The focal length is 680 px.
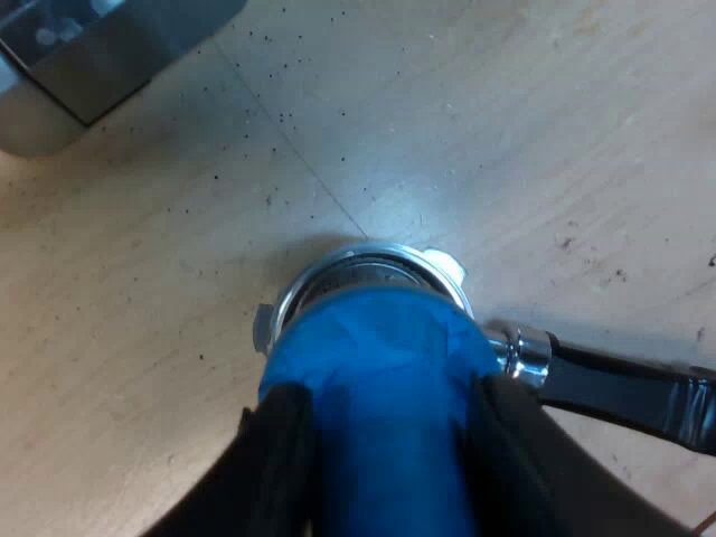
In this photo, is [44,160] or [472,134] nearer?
[44,160]

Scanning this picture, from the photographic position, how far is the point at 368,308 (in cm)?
12.9

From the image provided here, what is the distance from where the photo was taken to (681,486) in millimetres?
257

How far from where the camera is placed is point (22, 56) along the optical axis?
15.6 centimetres

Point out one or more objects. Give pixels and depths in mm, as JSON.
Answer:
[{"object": "blue tamper", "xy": [382, 392], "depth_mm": 111}, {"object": "wooden table", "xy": [502, 134], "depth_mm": 234}]

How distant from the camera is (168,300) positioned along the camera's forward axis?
217 mm

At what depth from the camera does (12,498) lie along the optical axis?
21.3 cm

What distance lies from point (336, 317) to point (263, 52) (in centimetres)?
12.3

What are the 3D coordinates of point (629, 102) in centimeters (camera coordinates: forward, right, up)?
(24.1, 9.2, 6.5)

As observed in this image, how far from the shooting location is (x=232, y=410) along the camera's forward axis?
224 millimetres

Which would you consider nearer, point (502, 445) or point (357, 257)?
point (502, 445)

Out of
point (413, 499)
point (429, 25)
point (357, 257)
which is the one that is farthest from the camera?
point (429, 25)

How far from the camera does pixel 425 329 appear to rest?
0.126 m

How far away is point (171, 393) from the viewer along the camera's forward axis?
22.0cm

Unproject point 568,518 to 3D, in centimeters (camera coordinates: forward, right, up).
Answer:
(7.5, 2.2, -2.5)

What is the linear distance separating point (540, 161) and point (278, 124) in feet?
0.299

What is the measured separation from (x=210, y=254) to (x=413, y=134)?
7.8 cm

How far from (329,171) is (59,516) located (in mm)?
139
